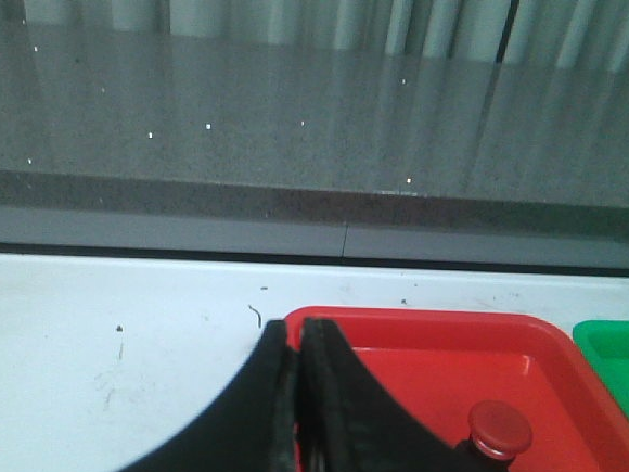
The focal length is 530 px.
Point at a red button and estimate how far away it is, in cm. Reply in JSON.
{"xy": [501, 433], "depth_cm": 32.4}
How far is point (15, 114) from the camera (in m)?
0.65
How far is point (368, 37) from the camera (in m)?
1.09
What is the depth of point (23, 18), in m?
1.06
